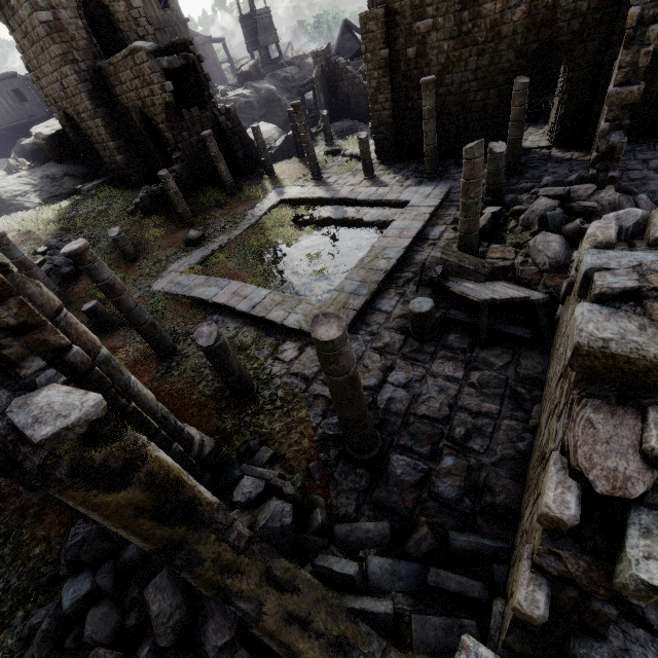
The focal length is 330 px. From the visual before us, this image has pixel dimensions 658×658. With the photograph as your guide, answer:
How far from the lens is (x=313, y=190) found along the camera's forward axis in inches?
680

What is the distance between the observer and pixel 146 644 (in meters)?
4.21

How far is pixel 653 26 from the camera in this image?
27.7 ft

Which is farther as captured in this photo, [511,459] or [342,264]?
[342,264]

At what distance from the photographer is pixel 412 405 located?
7.06 meters

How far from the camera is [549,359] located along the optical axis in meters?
6.61

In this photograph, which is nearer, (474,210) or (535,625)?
(535,625)

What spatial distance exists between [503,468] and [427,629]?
2799 millimetres

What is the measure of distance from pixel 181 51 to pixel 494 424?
23.7 m

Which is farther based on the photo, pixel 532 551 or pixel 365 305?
pixel 365 305

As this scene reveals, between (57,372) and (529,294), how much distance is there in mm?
8480

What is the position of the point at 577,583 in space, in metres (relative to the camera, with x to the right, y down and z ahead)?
(2.00, 2.05, 2.65)

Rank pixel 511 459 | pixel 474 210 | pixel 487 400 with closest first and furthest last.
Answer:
pixel 511 459 < pixel 487 400 < pixel 474 210

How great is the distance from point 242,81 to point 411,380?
38095 mm

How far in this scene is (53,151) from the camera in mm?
22672

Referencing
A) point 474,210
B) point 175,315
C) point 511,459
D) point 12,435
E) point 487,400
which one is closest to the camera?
point 12,435

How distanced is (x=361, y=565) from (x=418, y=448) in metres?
2.44

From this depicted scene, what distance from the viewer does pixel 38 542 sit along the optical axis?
6.31 metres

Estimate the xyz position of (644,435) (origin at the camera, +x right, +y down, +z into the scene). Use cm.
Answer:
(225, 76, 235)

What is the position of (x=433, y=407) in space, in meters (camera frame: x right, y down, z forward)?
(2.19, 1.65, 6.91)

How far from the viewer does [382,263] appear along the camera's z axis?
10695 mm

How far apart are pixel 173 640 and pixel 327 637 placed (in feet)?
6.64

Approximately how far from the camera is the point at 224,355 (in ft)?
23.9
